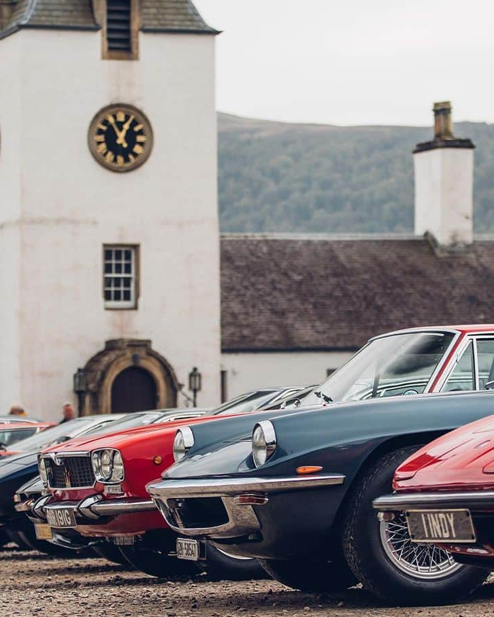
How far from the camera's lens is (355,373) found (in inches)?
461

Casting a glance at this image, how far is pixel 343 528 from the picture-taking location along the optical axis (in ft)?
32.6

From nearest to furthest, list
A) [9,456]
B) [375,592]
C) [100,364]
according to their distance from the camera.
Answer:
1. [375,592]
2. [9,456]
3. [100,364]

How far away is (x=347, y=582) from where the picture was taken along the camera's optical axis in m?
11.1

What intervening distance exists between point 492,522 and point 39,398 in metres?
38.0

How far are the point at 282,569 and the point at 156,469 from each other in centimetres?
184

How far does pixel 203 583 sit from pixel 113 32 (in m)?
35.1

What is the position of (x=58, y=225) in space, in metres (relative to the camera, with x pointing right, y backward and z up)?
(-4.86, -46.44, 2.15)

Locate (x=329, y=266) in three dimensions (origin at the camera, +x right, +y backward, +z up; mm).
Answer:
(2476, -53639, 1263)

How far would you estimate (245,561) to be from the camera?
1224 centimetres

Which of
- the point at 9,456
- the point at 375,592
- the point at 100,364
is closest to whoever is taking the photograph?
the point at 375,592

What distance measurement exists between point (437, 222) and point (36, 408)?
16.3 m

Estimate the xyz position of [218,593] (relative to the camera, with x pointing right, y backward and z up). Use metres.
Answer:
(-0.19, -12.11, -1.92)

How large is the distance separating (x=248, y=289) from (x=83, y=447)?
38414 millimetres

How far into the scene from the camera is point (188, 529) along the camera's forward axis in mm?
10592

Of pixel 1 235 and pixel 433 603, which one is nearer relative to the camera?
pixel 433 603

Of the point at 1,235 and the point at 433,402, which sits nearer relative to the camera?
the point at 433,402

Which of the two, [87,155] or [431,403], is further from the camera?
[87,155]

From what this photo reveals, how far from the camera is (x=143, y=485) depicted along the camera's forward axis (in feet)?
41.3

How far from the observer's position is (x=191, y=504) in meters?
10.6

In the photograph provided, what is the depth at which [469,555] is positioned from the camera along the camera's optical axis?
836 centimetres

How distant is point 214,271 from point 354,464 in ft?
124

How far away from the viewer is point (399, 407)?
10.2 metres
